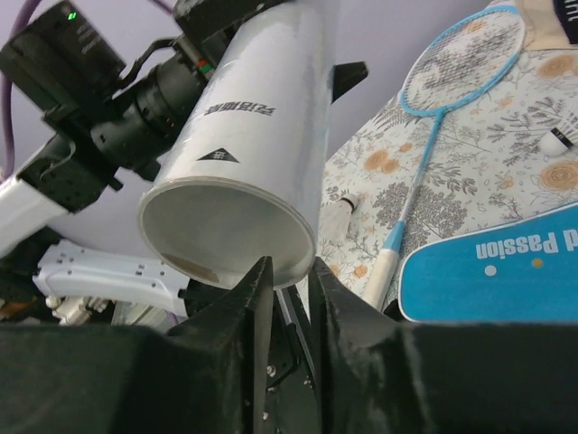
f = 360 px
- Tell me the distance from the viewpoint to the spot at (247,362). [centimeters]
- About 7.7 cm
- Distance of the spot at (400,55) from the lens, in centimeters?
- About 69.0 cm
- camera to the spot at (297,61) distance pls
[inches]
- About 6.1 in
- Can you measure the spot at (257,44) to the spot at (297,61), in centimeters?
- About 2.3 cm
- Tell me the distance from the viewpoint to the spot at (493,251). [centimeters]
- About 34.6 cm
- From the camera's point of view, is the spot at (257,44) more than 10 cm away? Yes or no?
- Yes
